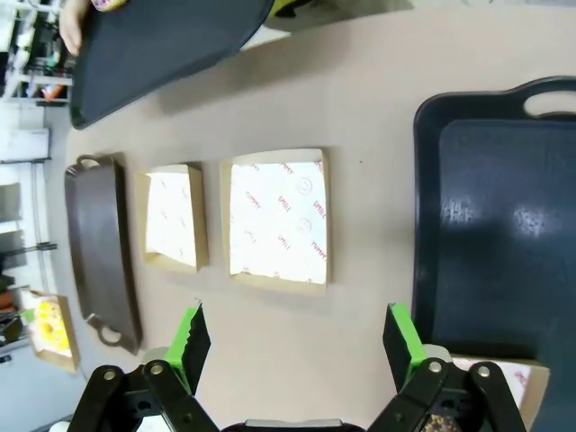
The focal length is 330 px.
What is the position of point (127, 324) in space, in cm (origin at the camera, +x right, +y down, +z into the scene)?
(-33.2, 20.8, 59.4)

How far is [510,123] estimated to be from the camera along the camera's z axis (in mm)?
229

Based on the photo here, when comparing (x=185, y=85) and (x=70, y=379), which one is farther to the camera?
(x=70, y=379)

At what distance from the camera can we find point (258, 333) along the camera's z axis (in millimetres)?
406

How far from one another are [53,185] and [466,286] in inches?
156.65

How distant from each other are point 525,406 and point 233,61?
50.4cm

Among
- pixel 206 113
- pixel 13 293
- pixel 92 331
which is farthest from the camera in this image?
pixel 13 293

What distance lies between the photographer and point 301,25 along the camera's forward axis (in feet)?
1.064

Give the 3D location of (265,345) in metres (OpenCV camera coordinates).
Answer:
(-0.030, 0.157, 0.403)

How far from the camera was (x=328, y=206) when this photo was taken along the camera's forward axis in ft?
1.092

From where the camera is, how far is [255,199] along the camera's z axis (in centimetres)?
38.2

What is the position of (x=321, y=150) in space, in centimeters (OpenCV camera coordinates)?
(3.4, -7.5, 33.1)

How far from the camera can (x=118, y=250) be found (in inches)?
22.34

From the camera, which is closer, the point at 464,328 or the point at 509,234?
the point at 509,234

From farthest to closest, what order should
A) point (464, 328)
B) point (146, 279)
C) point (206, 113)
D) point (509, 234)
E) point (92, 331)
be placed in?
point (92, 331) → point (146, 279) → point (206, 113) → point (464, 328) → point (509, 234)

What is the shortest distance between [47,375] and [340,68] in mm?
4484

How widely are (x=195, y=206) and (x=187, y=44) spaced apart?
211 millimetres

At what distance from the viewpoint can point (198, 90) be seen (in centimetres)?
41.3

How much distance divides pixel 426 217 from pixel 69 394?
4687 mm

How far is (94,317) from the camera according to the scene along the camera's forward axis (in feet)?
2.240

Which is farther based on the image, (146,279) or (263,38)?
(146,279)

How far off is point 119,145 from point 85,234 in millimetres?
260

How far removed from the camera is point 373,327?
323mm
